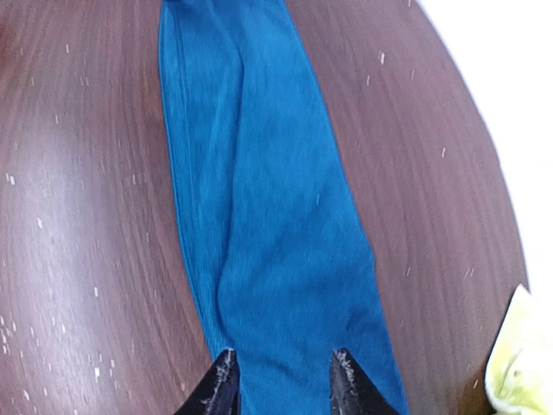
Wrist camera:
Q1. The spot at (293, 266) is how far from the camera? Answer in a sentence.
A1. The range from the camera to the spot at (293, 266) is 22.2 cm.

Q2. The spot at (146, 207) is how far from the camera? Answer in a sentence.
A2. The range from the camera to the spot at (146, 207) is 20.3 cm.

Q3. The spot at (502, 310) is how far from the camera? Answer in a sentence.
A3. The range from the camera to the spot at (502, 310) is 27.9 cm.

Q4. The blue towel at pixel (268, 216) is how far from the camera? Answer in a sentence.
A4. The range from the camera to the blue towel at pixel (268, 216) is 22.6 cm.

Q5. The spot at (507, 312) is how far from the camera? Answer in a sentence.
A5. The range from the camera to the spot at (507, 312) is 28.0 cm.

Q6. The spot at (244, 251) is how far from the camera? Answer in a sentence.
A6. The range from the camera to the spot at (244, 251) is 21.4 cm.

